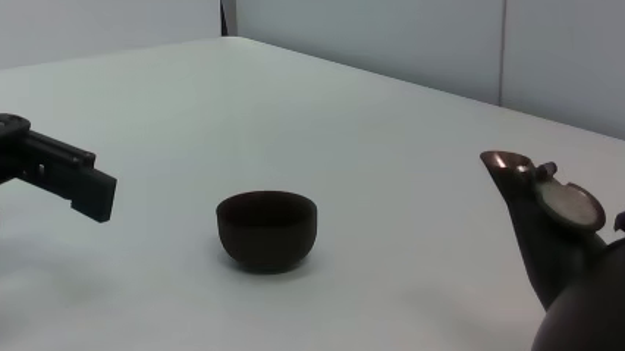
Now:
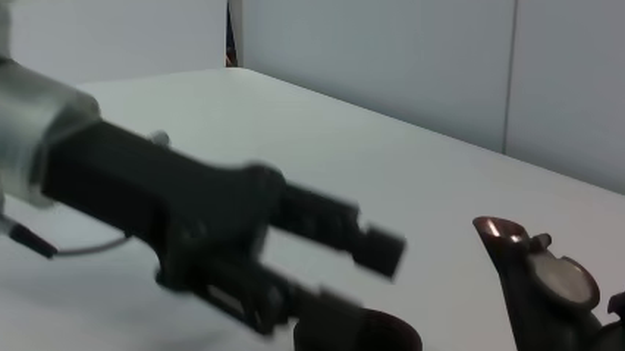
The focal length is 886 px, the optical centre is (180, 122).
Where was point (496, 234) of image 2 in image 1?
[503, 165]
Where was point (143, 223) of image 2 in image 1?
moved
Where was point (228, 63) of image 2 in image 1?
[222, 33]
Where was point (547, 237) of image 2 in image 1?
[553, 165]
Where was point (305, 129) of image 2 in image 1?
[302, 92]
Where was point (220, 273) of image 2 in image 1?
moved
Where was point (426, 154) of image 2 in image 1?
[422, 110]
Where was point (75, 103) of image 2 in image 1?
moved
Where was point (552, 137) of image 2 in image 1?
[545, 86]
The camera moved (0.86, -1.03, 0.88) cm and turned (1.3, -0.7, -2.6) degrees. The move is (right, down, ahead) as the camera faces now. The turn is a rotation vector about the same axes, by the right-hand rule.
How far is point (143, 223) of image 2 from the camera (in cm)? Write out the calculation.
In image 1: it moved, so can't triangulate
Depth by eye ≈ 36.5 cm
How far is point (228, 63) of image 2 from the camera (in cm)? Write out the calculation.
In image 1: (222, 33)
Lens distortion: small
With the camera's turn undone = (222, 33) rotated by (-1.3, 0.7, 2.6) degrees = (236, 55)
Parallax in x = 236 - 228 = 8 px, too small to triangulate
Depth by eye ≈ 104.3 cm
